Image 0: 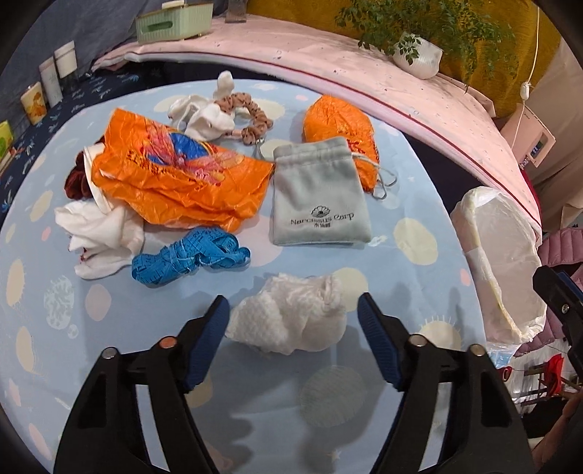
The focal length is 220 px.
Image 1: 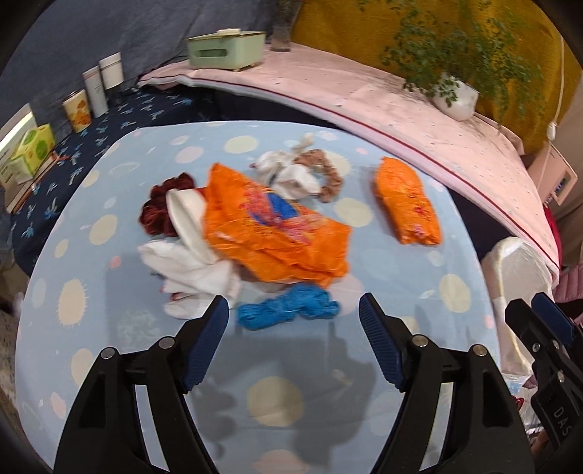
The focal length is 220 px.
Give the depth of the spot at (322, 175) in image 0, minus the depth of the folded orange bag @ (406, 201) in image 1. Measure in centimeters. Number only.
-6.6
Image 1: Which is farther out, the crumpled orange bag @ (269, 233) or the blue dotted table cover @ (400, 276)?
blue dotted table cover
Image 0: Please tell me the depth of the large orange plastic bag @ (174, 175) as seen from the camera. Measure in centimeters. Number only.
14.5
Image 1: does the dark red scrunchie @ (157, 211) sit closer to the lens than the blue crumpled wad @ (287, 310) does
nope
